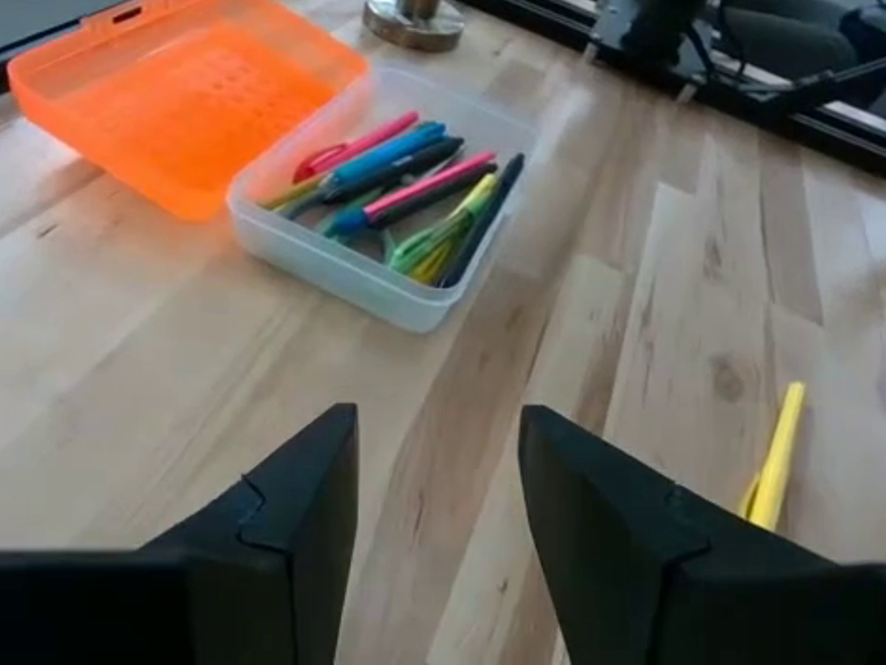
1. If the blue pen at pixel [428, 134] were nudged slightly to the right from the camera's view, would the blue pen at pixel [428, 134] and the yellow pencil at pixel [768, 488] end up further apart or closer together?
closer together
2. If the pink pen at pixel [408, 193] and the yellow pencil at pixel [768, 488] were both pushed rightward across the camera's view, which of the pink pen at pixel [408, 193] or the yellow pencil at pixel [768, 488] would be in the lead?
the yellow pencil
3. Plotting raw top-origin pixel (x, y) centers on a standard y-up chart, which point sits nearer the chart's top, the pink pen at pixel [408, 193] or the yellow pencil at pixel [768, 488]?
the yellow pencil
